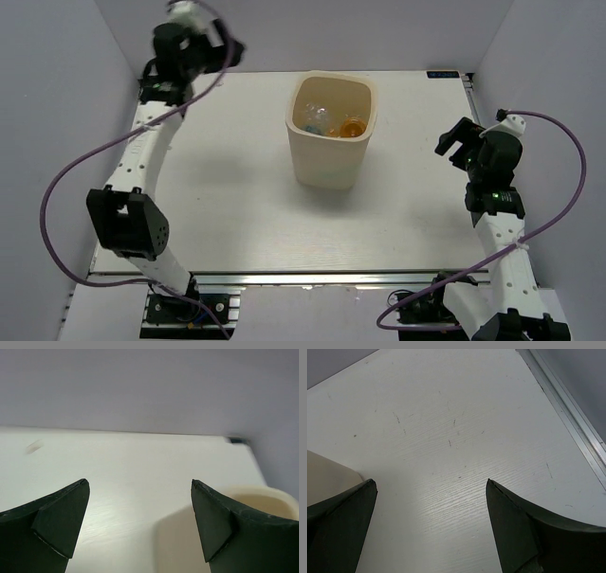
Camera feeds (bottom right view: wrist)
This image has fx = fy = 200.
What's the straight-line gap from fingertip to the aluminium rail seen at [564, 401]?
My estimate: 322 mm.
